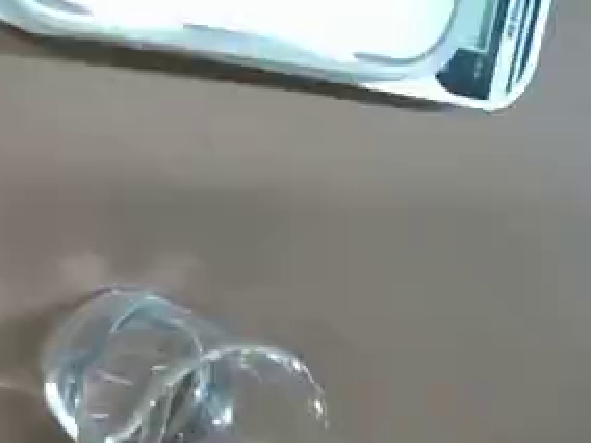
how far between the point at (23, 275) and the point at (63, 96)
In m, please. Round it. 0.05 m
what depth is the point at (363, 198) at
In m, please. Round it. 0.30 m
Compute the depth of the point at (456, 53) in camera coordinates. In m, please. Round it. 0.28 m
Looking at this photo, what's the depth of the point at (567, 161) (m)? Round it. 0.35 m
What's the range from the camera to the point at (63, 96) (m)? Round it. 0.23 m
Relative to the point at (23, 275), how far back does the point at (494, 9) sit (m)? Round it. 0.06 m
